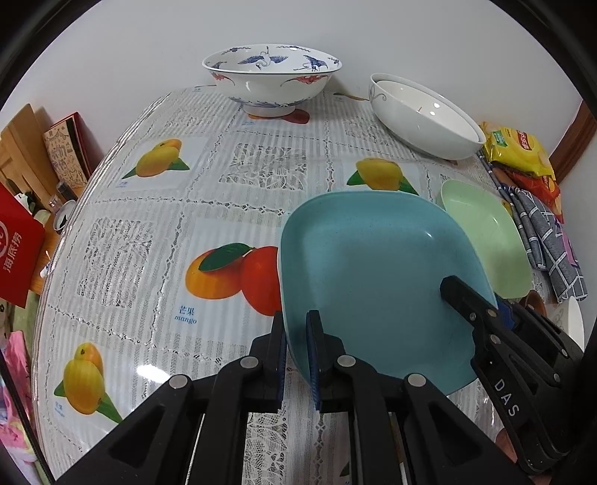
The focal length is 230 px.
<question>Need to know if the surface at (416, 146) is further from the camera than the surface at (372, 309). (Y/N)</question>
<answer>Y</answer>
<question>How far away does the surface at (278, 186) sit from the point where this was shot, in cm?</question>
<answer>20.1 centimetres</answer>
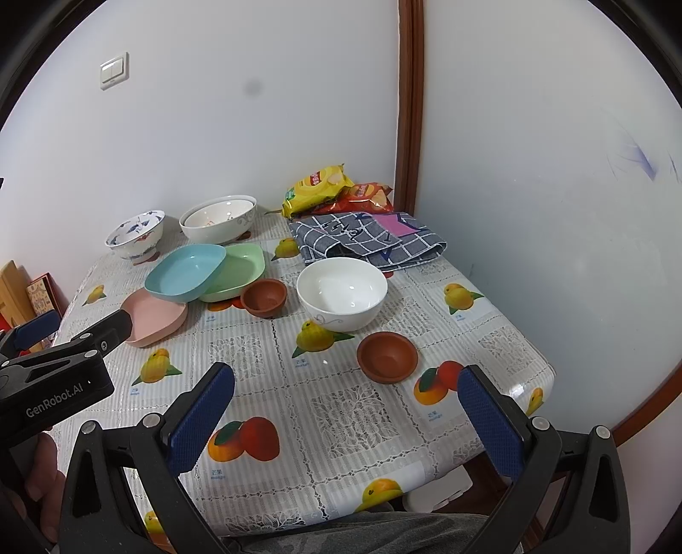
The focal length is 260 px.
<question>Need to know if the surface at (478, 324) is further from the camera than the surface at (237, 430). (Y/N)</question>
<answer>Y</answer>
<question>How far away does the surface at (401, 233) sit from the point where this was shot, in cm?</question>
<answer>51.7 centimetres</answer>
